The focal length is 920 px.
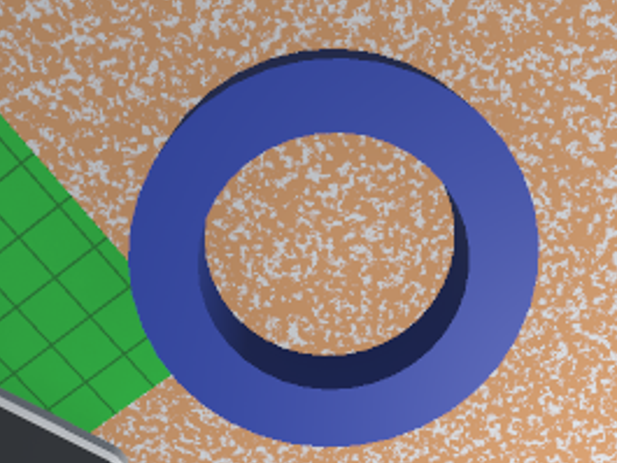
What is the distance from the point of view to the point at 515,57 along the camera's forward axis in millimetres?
266

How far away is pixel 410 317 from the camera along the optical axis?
11.36 inches

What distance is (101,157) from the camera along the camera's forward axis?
271 mm

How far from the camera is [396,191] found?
0.907 feet
